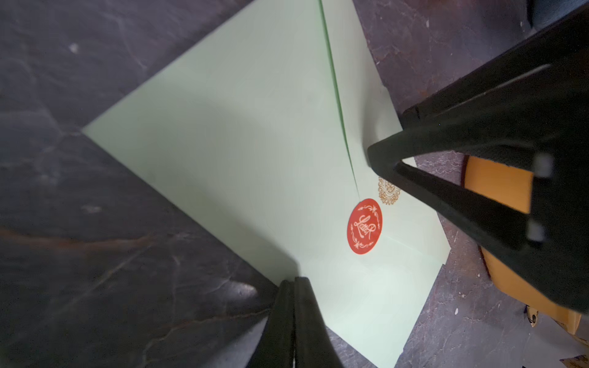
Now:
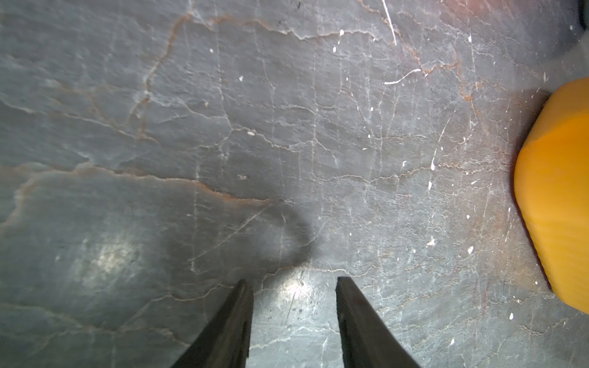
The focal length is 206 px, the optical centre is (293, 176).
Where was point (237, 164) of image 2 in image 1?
[82, 190]
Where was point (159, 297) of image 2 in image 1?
out of view
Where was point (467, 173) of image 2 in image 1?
hidden
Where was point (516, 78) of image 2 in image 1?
hidden
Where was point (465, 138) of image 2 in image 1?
hidden
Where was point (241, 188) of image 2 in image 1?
[93, 227]
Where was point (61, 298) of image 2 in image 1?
out of view
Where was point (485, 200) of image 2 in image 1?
hidden
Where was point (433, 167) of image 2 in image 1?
hidden
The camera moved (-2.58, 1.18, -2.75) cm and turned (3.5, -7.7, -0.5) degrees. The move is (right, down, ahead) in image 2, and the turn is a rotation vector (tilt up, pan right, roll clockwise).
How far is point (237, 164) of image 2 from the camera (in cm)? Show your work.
Match in image 1: (82, 190)
Lens distortion: small
Without the rotation = (82, 190) rotated by (-3.5, 7.7, 0.5) degrees = (131, 199)
Shift in x = 131 − 237 = -106 px
Pixels from centre = 131 − 293 = -162 px
Depth = (focal length × move right − pixels from centre × move ahead) / shift = (206 × (-2.58) − (-162) × (-2.75)) / (-106) = (-531.48 − 445.5) / (-106) = -976.98 / (-106) = 9.2 cm
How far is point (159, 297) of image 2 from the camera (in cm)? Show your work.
Match in image 1: out of view, so can't triangulate
Estimated depth ≈ 8.3 cm
